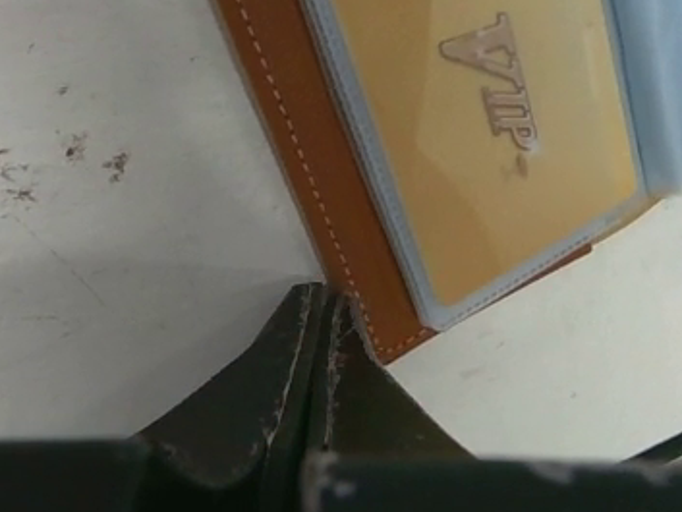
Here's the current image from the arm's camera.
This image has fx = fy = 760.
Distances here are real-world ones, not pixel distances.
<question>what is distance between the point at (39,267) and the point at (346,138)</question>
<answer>5.8 cm</answer>
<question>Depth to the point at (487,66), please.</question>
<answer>14.0 cm</answer>
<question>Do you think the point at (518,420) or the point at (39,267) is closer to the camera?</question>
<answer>the point at (39,267)</answer>
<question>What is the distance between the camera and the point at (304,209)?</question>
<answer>14.2 cm</answer>
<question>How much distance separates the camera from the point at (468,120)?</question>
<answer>14.2 cm</answer>
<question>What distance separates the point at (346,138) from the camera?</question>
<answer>13.7 cm</answer>
